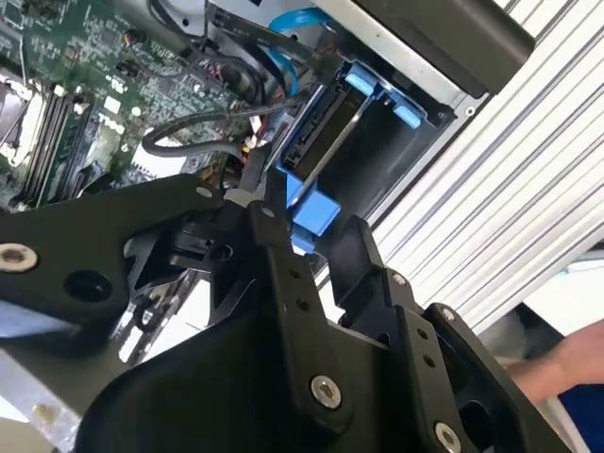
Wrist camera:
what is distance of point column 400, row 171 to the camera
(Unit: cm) 22.9 cm
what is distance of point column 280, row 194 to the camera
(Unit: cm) 13.4 cm
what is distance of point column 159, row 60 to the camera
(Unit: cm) 33.2 cm
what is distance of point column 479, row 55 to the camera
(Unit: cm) 18.0 cm
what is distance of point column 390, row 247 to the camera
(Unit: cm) 43.4 cm
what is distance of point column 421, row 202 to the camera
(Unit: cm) 40.3 cm
